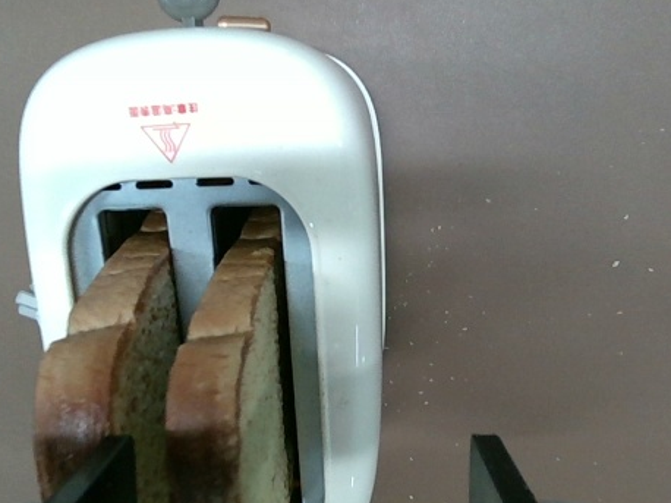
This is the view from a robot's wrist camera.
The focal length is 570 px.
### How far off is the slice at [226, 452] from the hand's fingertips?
~2.6 cm

